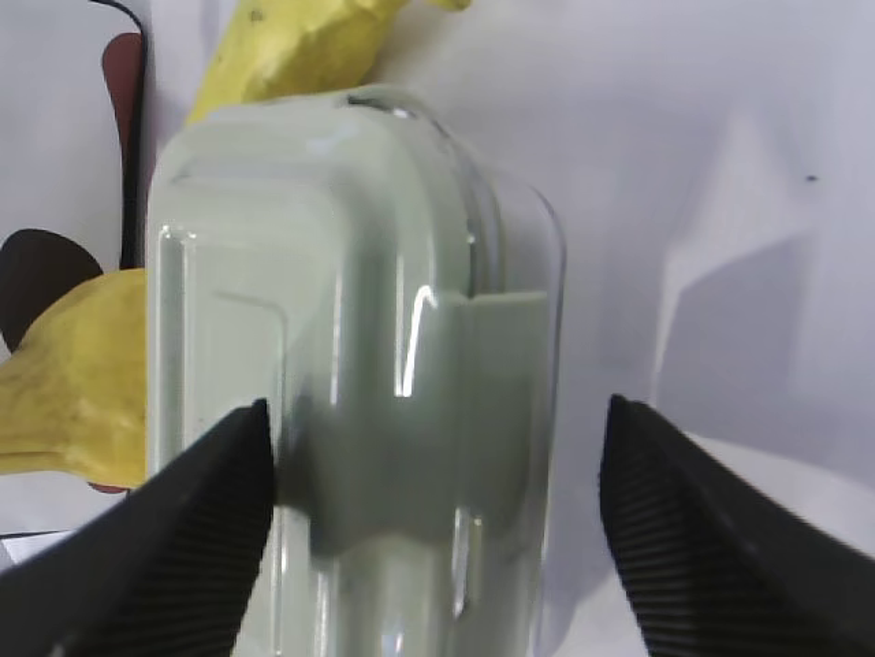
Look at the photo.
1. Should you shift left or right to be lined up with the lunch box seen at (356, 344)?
left
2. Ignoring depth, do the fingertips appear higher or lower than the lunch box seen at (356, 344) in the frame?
lower
